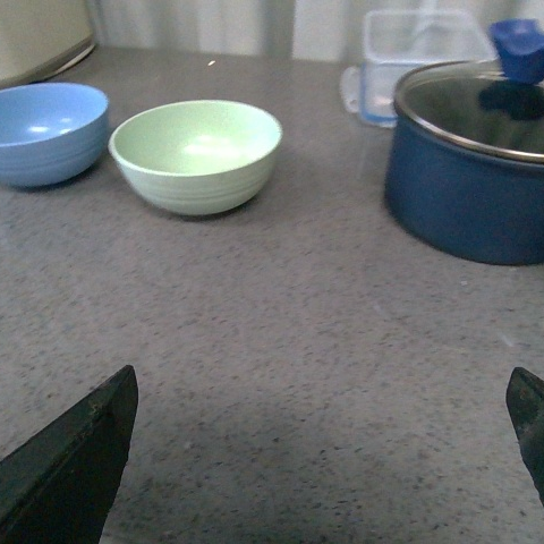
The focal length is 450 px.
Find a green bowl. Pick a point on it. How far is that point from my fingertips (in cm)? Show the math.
Where the fingertips would meet: pixel (311, 379), depth: about 10.0 cm
Green bowl: pixel (197, 154), depth: about 40.8 cm
Ahead = object depth - fingertip depth = 40.8 - 10.0 = 30.8 cm
Right of the fingertips: about -7.9 cm
Down from the fingertips: about -13.4 cm
Distance = sqrt(ahead^2 + right^2 + down^2) = sqrt(30.8^2 + (-7.9)^2 + (-13.4)^2) = 34.5 cm
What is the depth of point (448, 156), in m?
0.282
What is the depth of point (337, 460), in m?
0.213
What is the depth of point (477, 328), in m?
0.275
